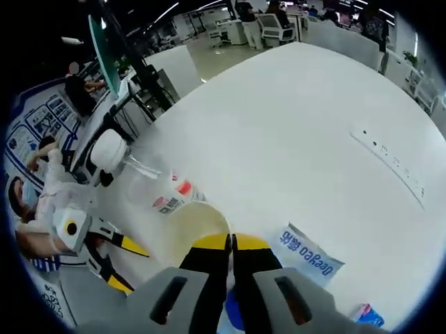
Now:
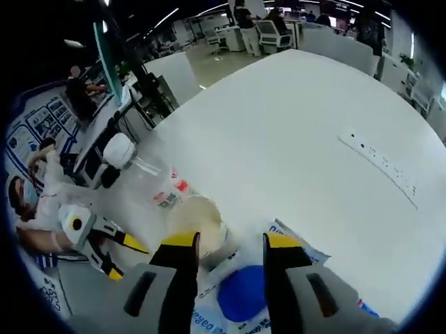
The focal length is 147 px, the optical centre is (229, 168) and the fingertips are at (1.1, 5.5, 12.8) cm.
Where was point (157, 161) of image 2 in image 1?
[156, 159]
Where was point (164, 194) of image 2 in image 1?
[164, 199]
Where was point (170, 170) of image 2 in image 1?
[170, 172]
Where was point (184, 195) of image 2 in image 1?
[187, 199]
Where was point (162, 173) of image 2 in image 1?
[162, 175]
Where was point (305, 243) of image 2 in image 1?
[320, 250]
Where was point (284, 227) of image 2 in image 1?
[298, 233]
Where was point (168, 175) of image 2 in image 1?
[168, 178]
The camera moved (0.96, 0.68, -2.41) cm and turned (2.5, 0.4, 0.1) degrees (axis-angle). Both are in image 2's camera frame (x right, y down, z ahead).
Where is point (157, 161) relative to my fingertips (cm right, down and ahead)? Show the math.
In image 1: (156, 159)
Lens distortion: small
With the camera's turn undone = (156, 159) rotated by (-2.5, -0.4, -0.1) degrees = (155, 166)
Parallax in y = 166 - 161 = 5 px, too small to triangulate
Estimated depth ≈ 14.6 cm
Right of the camera ≈ -7.9 cm
Down from the camera ≈ -0.8 cm
Offset = (right, down, depth) - fingertips = (-7.9, -0.8, 14.6) - (1.1, 5.5, 12.8) = (-9.0, -6.3, 1.8) cm
Is that point where the fingertips would close? no
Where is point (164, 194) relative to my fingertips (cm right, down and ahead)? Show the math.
In image 1: (164, 199)
Lens distortion: small
With the camera's turn undone = (164, 199) rotated by (-2.5, -0.4, -0.1) degrees = (162, 206)
Parallax in y = 206 - 194 = 12 px
Pixels from centre = 206 - 168 = 38 px
Depth = (focal length · move down - pixels from centre · move ahead) / parallax = (147 · 0.68 - 38 · (-2.41)) / 12 = (99.96 - (-91.58)) / 12 = 191.54 / 12 = 16.0 cm
Right of the camera ≈ -7.8 cm
Down from the camera ≈ 3.0 cm
Offset = (right, down, depth) - fingertips = (-7.8, 3.0, 16.0) - (1.1, 5.5, 12.8) = (-8.9, -2.5, 3.2) cm
Is that point where the fingertips would close? no
